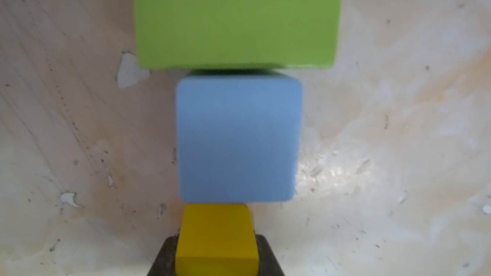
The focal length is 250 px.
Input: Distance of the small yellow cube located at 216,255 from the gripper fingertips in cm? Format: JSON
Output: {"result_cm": 2.8}
